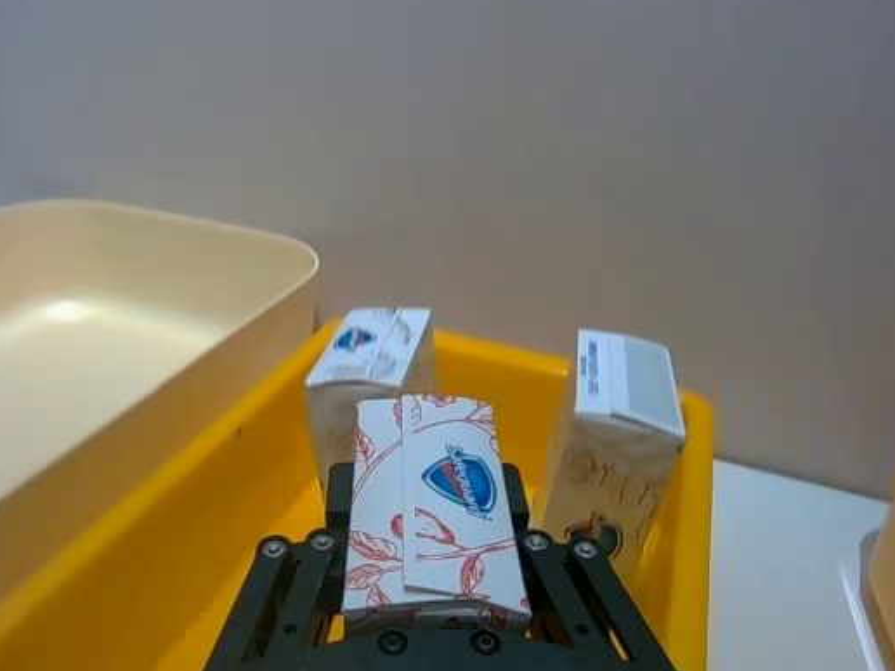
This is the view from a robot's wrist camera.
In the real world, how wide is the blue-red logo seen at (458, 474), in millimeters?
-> 15 millimeters
